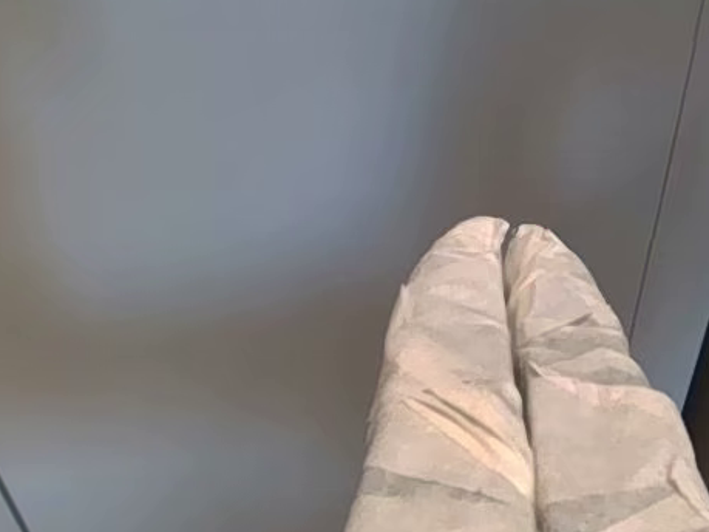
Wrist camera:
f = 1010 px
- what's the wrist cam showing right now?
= Two wrinkled, pale-wrapped gripper fingers held together in front of a smooth grey panel with thin dark seams.
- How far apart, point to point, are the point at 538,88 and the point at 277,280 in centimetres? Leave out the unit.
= 19.0
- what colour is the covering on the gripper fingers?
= Off-white / cream.
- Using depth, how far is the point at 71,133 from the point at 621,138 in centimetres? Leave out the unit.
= 31.9
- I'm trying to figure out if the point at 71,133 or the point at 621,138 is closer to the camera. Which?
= point at 71,133
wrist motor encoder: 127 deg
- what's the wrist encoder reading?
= The wrist encoder reads 127 deg.
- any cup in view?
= No, none visible.
